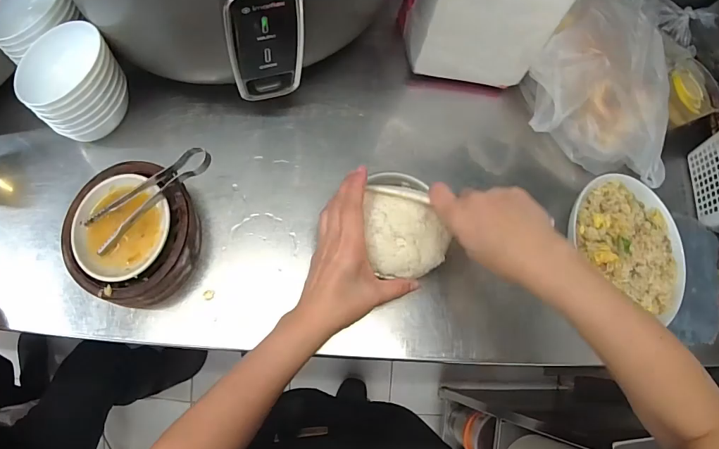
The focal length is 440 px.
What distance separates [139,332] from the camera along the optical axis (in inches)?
16.08

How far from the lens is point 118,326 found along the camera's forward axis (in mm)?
407

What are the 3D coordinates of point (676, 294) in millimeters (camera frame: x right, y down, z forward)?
(423, 67, 459)

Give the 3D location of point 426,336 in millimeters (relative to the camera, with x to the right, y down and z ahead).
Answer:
(101, 165, 624)

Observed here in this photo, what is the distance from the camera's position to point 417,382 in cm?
120.3

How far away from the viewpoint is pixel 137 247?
392 mm

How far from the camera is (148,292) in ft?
1.229

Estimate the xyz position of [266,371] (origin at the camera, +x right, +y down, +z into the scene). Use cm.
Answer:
(-7.6, 11.8, 33.3)

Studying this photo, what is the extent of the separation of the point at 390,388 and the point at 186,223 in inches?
38.45

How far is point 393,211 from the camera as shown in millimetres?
397

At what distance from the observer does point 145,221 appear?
400 millimetres

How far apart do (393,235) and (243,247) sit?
163 mm

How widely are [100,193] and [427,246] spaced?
33.8cm

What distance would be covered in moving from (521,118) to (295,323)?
0.426 metres

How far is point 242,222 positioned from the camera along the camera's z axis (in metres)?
0.456

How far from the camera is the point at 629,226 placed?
45.5cm
